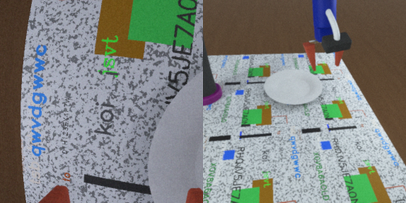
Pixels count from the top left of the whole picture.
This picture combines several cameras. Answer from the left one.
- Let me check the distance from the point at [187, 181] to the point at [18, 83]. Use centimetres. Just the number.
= 86.6
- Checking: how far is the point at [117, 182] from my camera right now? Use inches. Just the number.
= 6.7
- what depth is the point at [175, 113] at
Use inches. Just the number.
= 5.5
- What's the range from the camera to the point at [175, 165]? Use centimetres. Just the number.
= 14.6
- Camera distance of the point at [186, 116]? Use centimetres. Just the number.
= 14.0
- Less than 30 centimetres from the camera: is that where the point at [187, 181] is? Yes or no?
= Yes
